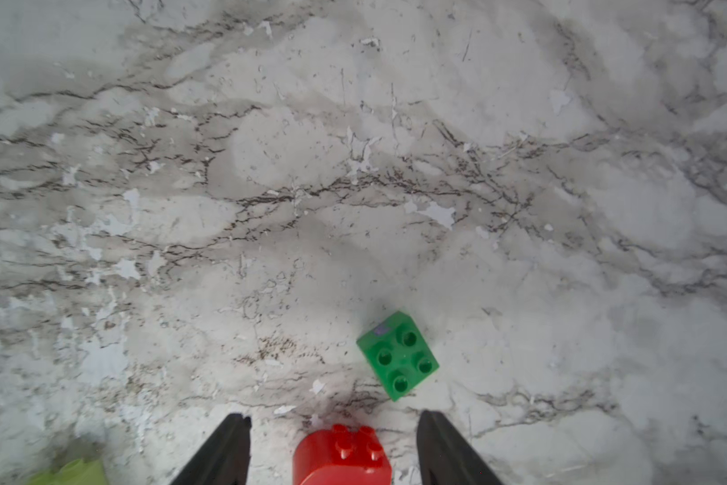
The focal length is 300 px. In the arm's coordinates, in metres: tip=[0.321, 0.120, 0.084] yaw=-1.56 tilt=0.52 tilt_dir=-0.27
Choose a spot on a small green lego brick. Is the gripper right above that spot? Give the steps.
Small green lego brick: pixel (393, 346)
Spot straight below the gripper: (305, 360)
Gap right in the image ~ 0.045 m
Gap up in the image ~ 0.011 m
Image right, in the arm's axes = (cos(yaw), sin(yaw)) = (cos(-1.56), sin(-1.56)) = (0.011, -1.000)
Image up, in the arm's axes = (-sin(yaw), cos(yaw)) = (1.000, 0.011)
Move = gap right * image right + gap up * image up = 0.045 * (0.011, -1.000) + 0.011 * (1.000, 0.011) = (0.011, -0.045) m
New position = tip + move = (0.321, 0.120) + (0.011, -0.045) = (0.332, 0.075) m
Length of the move = sqrt(0.011**2 + (-0.045)**2) = 0.046 m
Lined up (within 0.02 m)? 0.046 >= 0.02, so no
